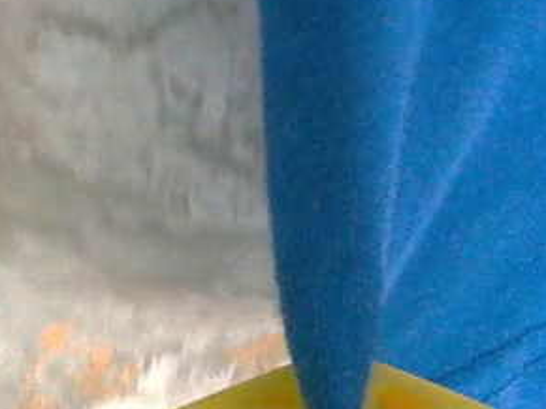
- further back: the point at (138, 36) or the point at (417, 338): the point at (417, 338)
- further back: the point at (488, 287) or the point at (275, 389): the point at (488, 287)
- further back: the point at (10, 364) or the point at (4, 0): the point at (10, 364)
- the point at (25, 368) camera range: 123mm
